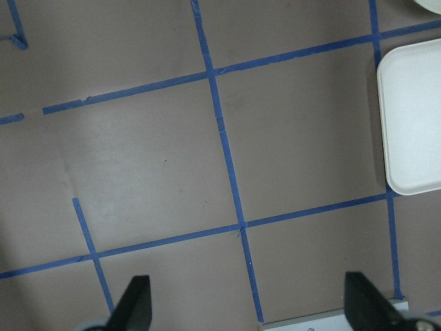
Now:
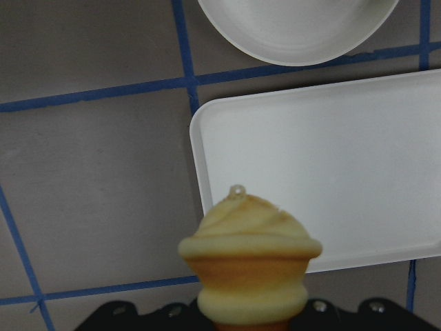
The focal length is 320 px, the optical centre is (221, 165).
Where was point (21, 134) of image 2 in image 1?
[247, 86]
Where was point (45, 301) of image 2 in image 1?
[246, 229]
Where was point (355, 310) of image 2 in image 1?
out of view
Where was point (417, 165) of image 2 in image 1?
out of view
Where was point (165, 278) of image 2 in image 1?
[345, 201]
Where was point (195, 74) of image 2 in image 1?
[379, 31]
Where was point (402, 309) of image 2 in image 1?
on the gripper
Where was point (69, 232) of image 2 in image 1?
[273, 165]
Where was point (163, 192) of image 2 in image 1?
[349, 126]
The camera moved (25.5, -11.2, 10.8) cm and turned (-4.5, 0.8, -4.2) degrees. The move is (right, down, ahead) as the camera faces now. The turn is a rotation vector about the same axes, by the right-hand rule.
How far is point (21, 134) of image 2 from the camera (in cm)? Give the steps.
In image 1: (247, 86)
Lens distortion: small
With the camera's turn undone = (247, 86) rotated by (4.5, -0.8, 4.2) degrees = (250, 61)
Shift in x = 250 - 21 = 229 px
Pixels from centre = 250 - 221 = 29 px
Depth = (focal length * move right - pixels from centre * move ahead) / shift = (320 * 25.5 - 29 * 10.8) / 229 = (8160 - 313.2) / 229 = 7846.8 / 229 = 34.3 cm
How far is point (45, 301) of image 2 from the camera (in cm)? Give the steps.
In image 1: (246, 229)
Lens distortion: small
With the camera's turn undone = (246, 229) rotated by (4.5, -0.8, 4.2) degrees = (237, 205)
Shift in x = 237 - 45 = 192 px
Pixels from centre = 237 - 221 = 16 px
Depth = (focal length * move right - pixels from centre * move ahead) / shift = (320 * 25.5 - 16 * 10.8) / 192 = (8160 - 172.8) / 192 = 7987.2 / 192 = 41.6 cm
